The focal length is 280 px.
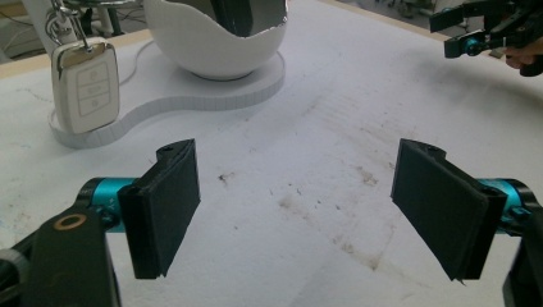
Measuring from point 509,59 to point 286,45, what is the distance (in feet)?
0.975

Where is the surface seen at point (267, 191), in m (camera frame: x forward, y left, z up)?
(0.205, 0.003, -0.028)

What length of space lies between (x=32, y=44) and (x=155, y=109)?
1.951 m

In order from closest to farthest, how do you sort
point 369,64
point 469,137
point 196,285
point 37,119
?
point 196,285 < point 37,119 < point 469,137 < point 369,64

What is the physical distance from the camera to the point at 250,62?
257mm

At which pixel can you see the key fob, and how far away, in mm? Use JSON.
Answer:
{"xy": [85, 86], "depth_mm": 193}

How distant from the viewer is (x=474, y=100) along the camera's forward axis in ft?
1.137

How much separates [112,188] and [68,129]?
0.164 metres

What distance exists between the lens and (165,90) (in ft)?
0.861

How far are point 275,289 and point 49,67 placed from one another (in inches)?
12.82

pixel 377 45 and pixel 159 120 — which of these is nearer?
pixel 159 120

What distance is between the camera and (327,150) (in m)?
0.245

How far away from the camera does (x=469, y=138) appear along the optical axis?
0.931ft

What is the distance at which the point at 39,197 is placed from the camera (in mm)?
180

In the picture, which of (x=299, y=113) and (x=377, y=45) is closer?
(x=299, y=113)

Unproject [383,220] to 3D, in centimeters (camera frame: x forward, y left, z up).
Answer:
(19.7, -8.0, -4.8)

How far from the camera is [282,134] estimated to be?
0.833ft

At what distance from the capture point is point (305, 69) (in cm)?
35.2
